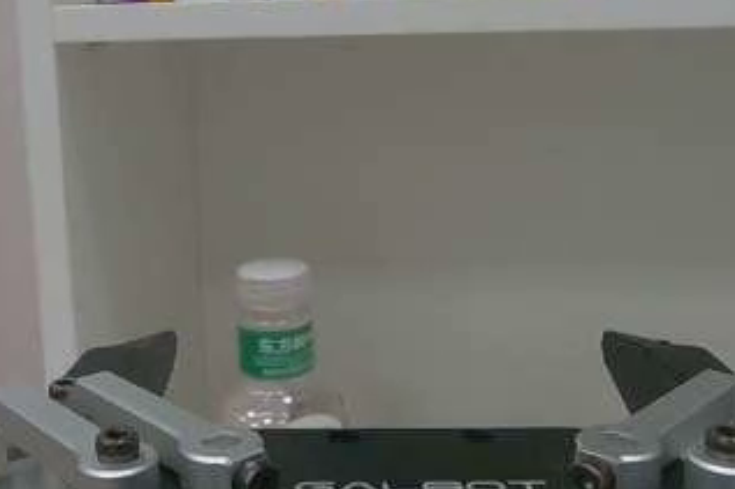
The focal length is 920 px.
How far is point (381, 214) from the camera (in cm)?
67.8
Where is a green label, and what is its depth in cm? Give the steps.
Pixel: (272, 353)
Edge pixels: (239, 352), (314, 352)
Size in pixels = 314 - 239 = 75 px
Real size ≈ 3.9 cm
Distance from the camera = focal length · real size / size in pixels = 920 · 3.9 / 75 = 47.8 cm
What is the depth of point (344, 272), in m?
0.687
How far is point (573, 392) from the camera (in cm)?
68.2
